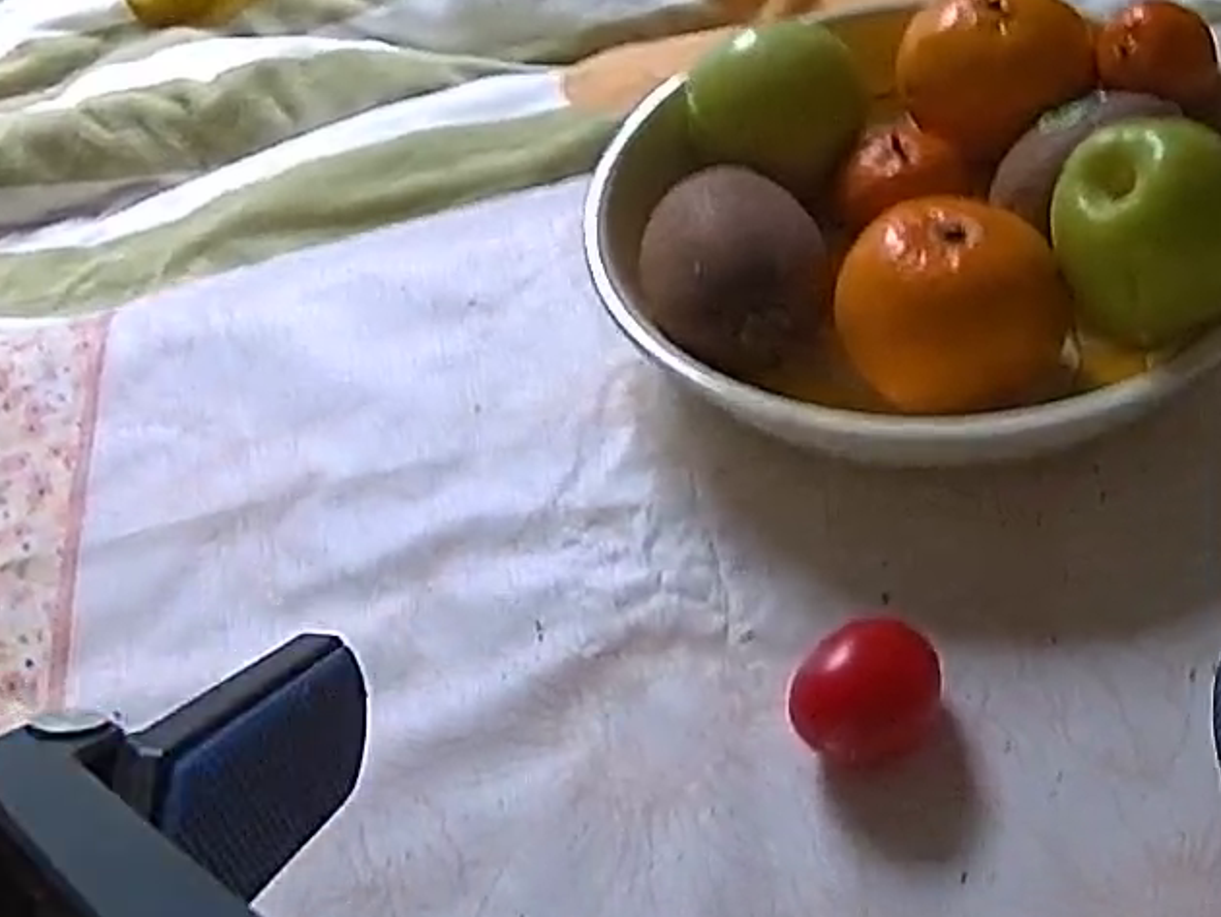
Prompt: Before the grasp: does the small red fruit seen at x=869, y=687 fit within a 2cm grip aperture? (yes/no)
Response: No

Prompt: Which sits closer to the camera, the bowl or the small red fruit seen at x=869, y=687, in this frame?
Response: small red fruit

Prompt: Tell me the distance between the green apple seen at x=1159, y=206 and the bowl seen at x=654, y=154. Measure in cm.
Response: 16.4

